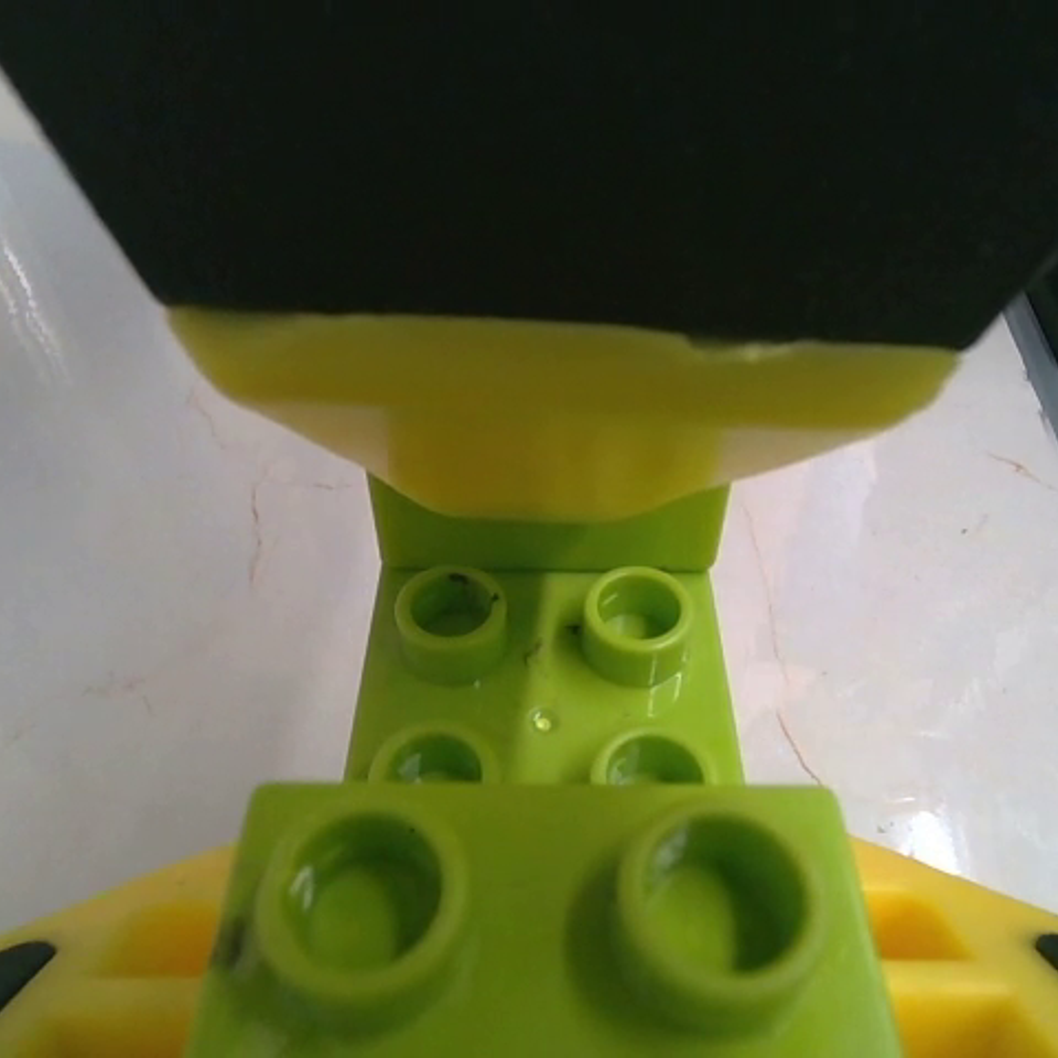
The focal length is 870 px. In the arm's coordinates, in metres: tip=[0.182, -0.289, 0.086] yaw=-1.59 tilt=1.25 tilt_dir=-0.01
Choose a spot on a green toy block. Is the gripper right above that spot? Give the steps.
Green toy block: pixel (501, 677)
Where the gripper would land: (544, 850)
Gap right in the picture ~ -0.003 m
Gap up in the picture ~ 0.001 m
Picture right, in the arm's axes = (cos(yaw), sin(yaw)) = (cos(-1.59), sin(-1.59)) = (-0.019, -1.000)
Picture up, in the arm's axes = (-sin(yaw), cos(yaw)) = (1.000, -0.019)
Move = gap right * picture right + gap up * picture up = -0.003 * (-0.019, -1.000) + 0.001 * (1.000, -0.019) = (0.001, 0.003) m
New position = tip + move = (0.182, -0.289) + (0.001, 0.003) = (0.183, -0.286) m
Length of the move = sqrt(0.001**2 + 0.003**2) = 0.003 m
Lined up (within 0.02 m)? 0.003 < 0.02, so yes
